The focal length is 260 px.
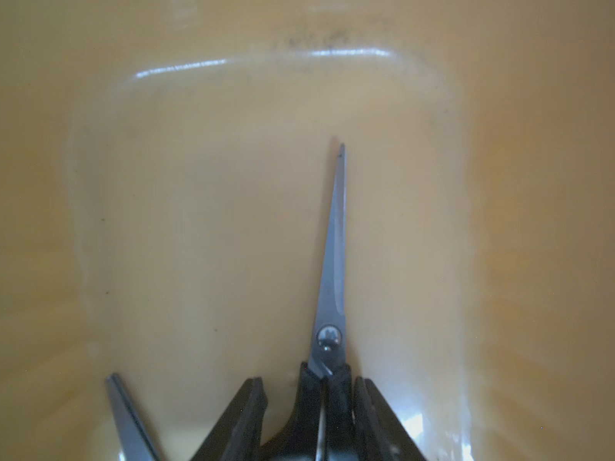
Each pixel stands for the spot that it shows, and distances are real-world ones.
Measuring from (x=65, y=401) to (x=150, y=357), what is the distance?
0.086ft

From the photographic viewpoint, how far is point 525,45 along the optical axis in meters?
0.077

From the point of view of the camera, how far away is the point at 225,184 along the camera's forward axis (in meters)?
0.093

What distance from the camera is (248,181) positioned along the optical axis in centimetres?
9.3

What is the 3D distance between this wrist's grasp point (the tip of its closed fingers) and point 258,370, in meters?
0.021

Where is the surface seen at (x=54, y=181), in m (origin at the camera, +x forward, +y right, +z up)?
(0.087, -0.084, 0.015)

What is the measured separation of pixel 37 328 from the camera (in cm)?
8.4

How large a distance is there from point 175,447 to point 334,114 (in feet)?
0.415

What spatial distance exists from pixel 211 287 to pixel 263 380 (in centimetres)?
3.7

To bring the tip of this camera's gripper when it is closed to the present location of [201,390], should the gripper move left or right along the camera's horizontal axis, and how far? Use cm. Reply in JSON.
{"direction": "left", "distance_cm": 4.1}

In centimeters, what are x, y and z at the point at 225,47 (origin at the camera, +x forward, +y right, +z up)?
(8.8, -2.7, 5.7)

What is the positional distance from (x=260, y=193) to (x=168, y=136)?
0.037 metres

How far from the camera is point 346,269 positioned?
93 mm

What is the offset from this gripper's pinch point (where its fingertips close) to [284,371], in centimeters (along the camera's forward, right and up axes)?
(0.0, -1.1, 0.4)

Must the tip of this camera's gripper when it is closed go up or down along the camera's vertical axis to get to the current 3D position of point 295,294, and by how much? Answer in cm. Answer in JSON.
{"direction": "up", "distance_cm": 3.0}

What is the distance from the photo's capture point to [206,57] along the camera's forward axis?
9.0cm

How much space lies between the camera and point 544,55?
0.247 feet

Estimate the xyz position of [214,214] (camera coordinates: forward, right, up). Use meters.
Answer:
(0.093, -0.033, 0.005)

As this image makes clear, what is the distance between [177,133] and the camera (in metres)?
0.092

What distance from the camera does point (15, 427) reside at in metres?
0.080

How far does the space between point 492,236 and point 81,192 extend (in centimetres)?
14.3

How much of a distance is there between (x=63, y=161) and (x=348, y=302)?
10.7 cm
